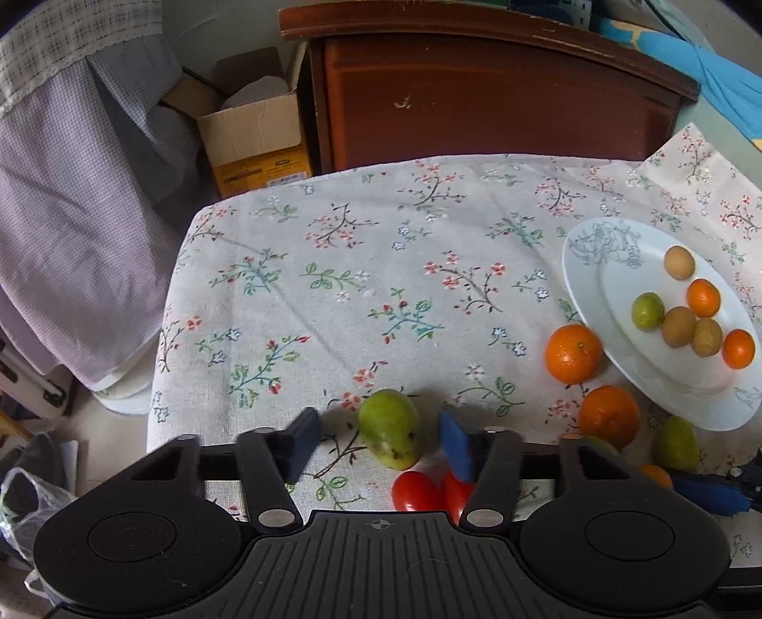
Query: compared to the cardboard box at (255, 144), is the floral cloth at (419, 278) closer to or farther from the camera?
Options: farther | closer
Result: closer
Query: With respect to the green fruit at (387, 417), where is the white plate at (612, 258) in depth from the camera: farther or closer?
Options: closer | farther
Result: farther
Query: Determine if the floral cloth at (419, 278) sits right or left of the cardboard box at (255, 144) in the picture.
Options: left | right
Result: right
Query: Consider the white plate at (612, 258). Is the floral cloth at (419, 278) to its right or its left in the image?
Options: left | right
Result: left
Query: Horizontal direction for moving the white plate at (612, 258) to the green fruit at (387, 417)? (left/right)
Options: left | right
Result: left
